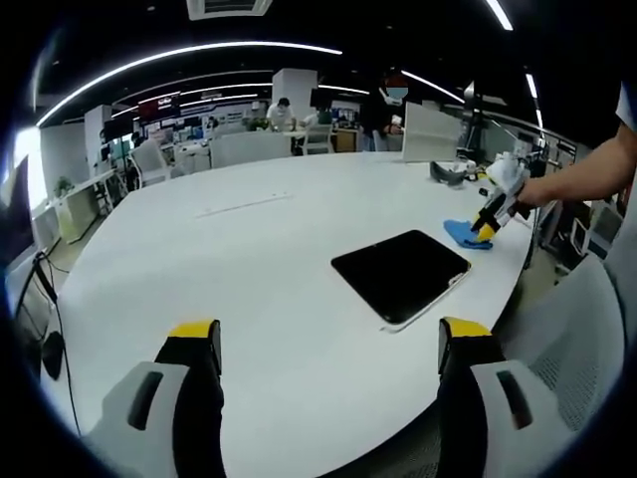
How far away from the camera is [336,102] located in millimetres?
4530

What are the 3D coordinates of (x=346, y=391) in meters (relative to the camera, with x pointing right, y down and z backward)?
(0.022, 0.163, -0.180)

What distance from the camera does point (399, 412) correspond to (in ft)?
0.50

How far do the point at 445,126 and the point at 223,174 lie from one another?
1.45m

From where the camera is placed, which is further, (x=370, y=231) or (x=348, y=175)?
(x=348, y=175)

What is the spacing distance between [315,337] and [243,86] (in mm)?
6029

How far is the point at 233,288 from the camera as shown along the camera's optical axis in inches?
12.66

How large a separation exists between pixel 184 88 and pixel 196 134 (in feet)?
5.45

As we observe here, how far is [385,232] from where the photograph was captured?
46.3 centimetres

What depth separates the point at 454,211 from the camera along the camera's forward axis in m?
0.57

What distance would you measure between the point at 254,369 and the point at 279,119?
3.64 m

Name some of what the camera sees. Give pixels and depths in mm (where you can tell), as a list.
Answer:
- blue cleaning cloth (464, 234): 422 mm
- white panel (429, 135): 1103 mm
- mirror (401, 275)
- white round table (258, 248): 423 mm

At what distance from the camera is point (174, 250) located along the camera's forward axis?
425 mm

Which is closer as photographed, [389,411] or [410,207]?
[389,411]

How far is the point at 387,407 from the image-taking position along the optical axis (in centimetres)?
15.9

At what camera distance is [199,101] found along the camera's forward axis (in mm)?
3917

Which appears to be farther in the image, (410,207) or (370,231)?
(410,207)

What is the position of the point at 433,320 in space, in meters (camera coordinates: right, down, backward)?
(0.150, 0.115, -0.253)
